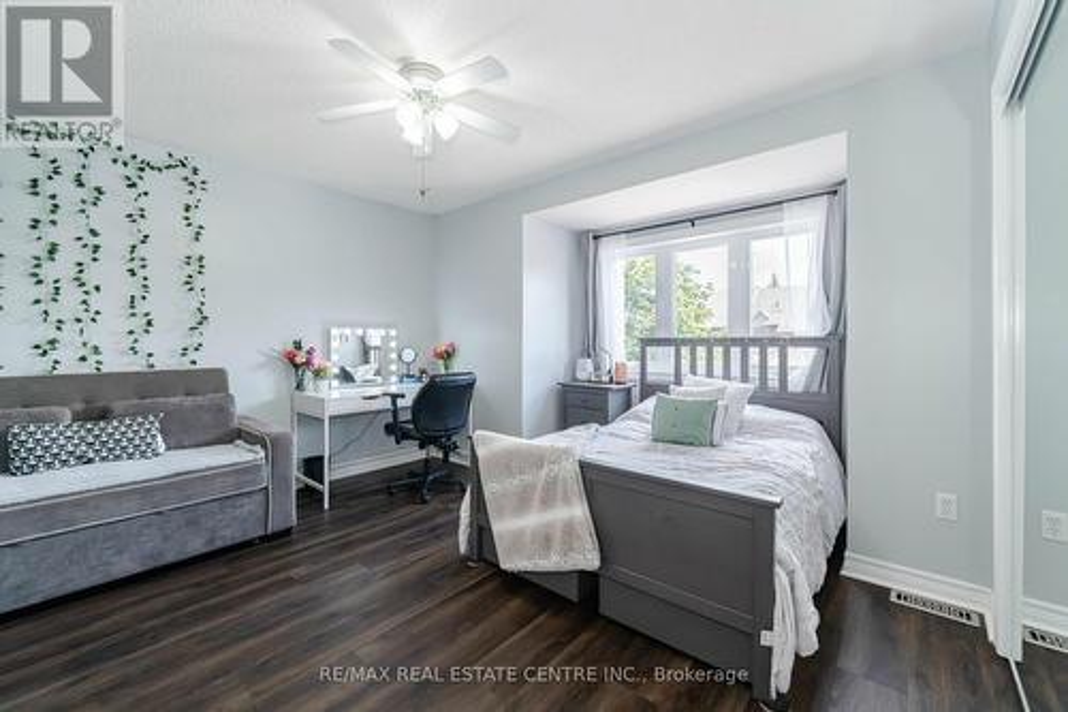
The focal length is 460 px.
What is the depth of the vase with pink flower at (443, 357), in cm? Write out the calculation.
Edge pixels: (444, 342), (444, 373)
Real span ≈ 29.6 cm
Span in pixels = 373 - 342 = 31 px
Distance = focal length * real span / span in pixels = 460 * 29.6 / 31 = 439.2 cm
